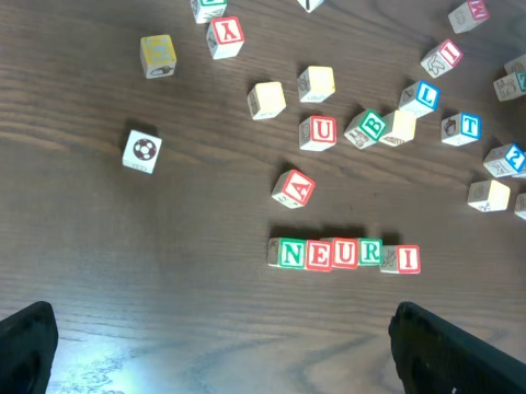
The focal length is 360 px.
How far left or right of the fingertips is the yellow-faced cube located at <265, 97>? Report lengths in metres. 0.047 m to the right
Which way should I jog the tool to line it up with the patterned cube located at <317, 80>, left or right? Right
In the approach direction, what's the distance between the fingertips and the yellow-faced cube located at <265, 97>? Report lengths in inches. About 12.3 in
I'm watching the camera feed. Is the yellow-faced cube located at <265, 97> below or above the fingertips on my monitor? Above
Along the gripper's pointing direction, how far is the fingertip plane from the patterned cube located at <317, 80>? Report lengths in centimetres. About 34.1 cm
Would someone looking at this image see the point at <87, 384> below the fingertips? Yes
